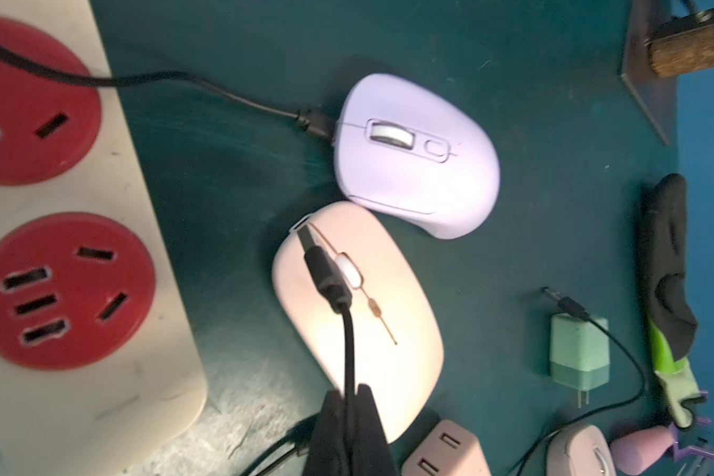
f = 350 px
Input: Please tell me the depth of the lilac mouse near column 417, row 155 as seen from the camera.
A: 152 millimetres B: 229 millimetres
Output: A: 152 millimetres
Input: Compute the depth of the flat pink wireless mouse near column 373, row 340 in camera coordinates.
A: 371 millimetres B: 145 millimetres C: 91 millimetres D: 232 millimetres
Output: B: 145 millimetres
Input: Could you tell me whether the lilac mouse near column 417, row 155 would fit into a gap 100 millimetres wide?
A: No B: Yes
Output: B: Yes
